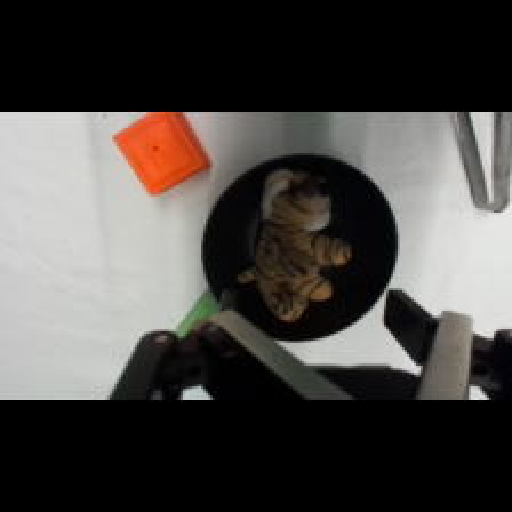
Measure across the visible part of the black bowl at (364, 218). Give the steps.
Physical size ≈ 17.5 cm
Edges: (227, 189), (376, 298)
Size in pixels = √((376 - 227)² + (298 - 189)²) = 185 px
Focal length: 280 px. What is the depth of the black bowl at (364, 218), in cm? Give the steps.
Distance = focal length × physical size / size in pixels = 280 × 17.5 / 185 = 26.5 cm
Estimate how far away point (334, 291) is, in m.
0.30
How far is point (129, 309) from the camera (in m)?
0.33
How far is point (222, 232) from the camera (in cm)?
27.0
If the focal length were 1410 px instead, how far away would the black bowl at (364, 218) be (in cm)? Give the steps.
Distance = focal length × physical size / size in pixels = 1410 × 17.5 / 185 = 133.4 cm
